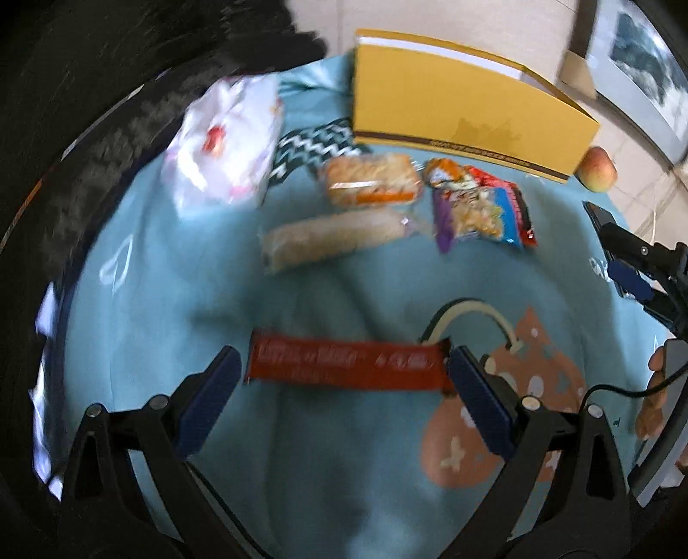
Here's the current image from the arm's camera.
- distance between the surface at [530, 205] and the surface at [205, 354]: 0.339 m
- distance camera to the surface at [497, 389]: 0.072 m
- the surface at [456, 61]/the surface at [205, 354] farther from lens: the surface at [456, 61]
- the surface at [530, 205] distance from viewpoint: 0.238 m
